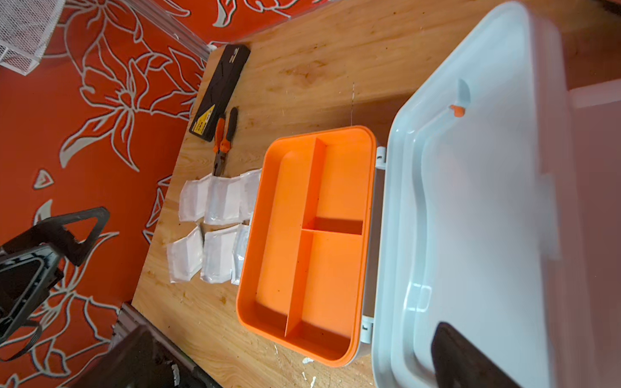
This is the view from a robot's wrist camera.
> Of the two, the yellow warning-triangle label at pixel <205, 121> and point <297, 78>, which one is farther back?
the yellow warning-triangle label at pixel <205, 121>
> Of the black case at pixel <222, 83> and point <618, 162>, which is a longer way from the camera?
the black case at pixel <222, 83>
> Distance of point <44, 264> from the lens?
257 mm
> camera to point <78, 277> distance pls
673 mm
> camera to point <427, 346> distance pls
219 mm
